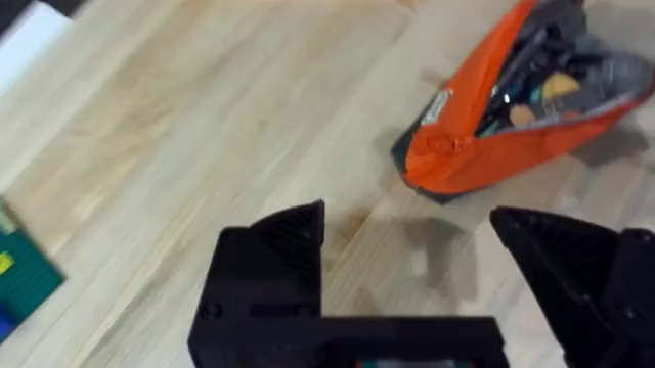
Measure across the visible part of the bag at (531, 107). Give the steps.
True size ≈ 21.1 cm
Opposite edges: (447, 202), (594, 37)
Size in the image = √((594 - 447)² + (202 - 37)²) = 221 px
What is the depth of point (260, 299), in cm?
12.9
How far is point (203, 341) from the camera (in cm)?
11.6
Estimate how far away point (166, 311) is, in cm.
35.5
